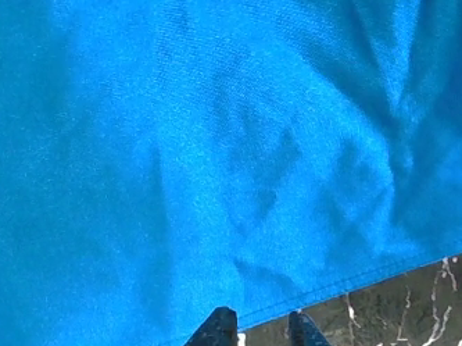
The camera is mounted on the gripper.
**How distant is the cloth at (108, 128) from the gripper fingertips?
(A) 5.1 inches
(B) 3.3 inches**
B

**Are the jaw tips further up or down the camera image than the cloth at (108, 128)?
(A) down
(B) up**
A

